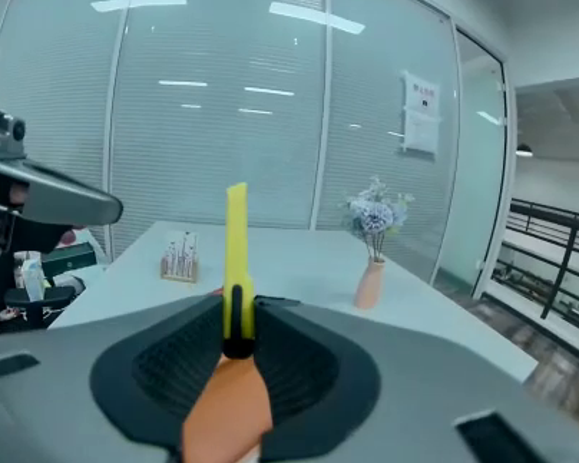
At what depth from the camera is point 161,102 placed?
2.592 feet

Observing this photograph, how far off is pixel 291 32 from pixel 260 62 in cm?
26.1

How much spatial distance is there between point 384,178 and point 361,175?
0.17 m

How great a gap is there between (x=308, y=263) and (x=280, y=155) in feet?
1.82

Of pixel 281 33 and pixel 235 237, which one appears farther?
pixel 281 33

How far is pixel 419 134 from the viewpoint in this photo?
1255 millimetres

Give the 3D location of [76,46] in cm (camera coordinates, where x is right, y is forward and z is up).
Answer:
(-109.8, 51.8, 96.4)

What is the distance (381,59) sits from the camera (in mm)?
1042

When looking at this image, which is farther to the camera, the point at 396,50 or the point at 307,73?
the point at 396,50

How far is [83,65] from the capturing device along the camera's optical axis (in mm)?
579

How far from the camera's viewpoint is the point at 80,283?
62.8cm

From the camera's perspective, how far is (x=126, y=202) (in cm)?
89.5

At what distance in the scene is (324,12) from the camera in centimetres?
85.8

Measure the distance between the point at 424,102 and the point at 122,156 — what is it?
1845 mm

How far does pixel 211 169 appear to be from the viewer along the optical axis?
0.97 meters

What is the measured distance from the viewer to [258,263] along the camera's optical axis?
2.469 ft

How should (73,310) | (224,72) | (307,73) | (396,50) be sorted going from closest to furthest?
1. (73,310)
2. (224,72)
3. (307,73)
4. (396,50)

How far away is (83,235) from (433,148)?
2.19m

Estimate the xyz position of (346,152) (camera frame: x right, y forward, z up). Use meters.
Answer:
(0.324, 1.150, 0.420)

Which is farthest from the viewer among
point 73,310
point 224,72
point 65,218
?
point 224,72

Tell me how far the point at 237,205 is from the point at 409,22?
6.050ft

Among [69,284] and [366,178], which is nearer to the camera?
[69,284]

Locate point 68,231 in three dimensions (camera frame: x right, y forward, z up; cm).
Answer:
(-18.9, 12.8, -1.0)
